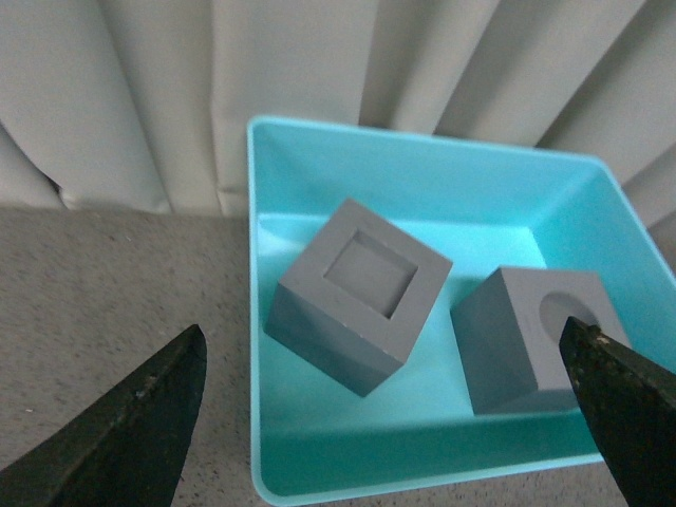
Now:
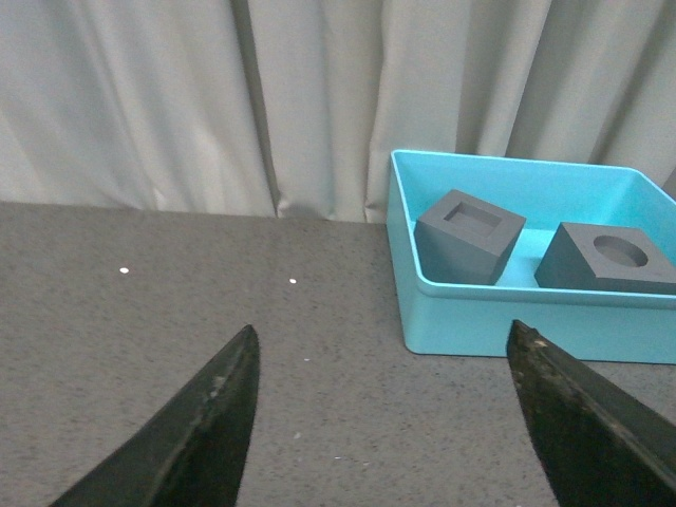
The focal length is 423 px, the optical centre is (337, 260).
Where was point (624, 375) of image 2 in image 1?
[542, 477]
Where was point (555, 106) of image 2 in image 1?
[518, 61]
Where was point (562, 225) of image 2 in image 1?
[500, 271]
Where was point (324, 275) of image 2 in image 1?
[136, 336]
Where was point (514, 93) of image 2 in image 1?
[464, 41]
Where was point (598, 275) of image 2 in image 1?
[541, 384]
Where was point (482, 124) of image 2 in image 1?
[404, 81]
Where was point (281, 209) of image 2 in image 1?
[67, 200]
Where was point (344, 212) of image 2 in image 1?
[185, 197]
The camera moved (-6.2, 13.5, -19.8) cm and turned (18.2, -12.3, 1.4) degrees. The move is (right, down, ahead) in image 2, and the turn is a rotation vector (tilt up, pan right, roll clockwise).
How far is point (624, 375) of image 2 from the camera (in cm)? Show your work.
In image 1: (542, 477)
Lens distortion: small
Without the rotation = (542, 477) rotated by (-18.2, 12.3, -1.4) degrees = (769, 746)
Shift in y = 746 - 375 = 371 px
Pixels from centre = 746 - 260 = 486 px
Depth = (focal length · move down - pixels from centre · move ahead) / shift = (423 · 13.5 - 486 · (-19.8)) / 371 = (5710.5 - (-9622.8)) / 371 = 15333.3 / 371 = 41.3 cm
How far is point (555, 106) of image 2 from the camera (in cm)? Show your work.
In image 1: (518, 61)
Lens distortion: small
Without the rotation = (518, 61) rotated by (-18.2, 12.3, -1.4) degrees = (610, 190)
Shift in y = 190 - 106 = 84 px
Pixels from centre = 190 - 260 = -70 px
Depth = (focal length · move down - pixels from centre · move ahead) / shift = (423 · 13.5 - (-70) · (-19.8)) / 84 = (5710.5 - 1386) / 84 = 4324.5 / 84 = 51.5 cm
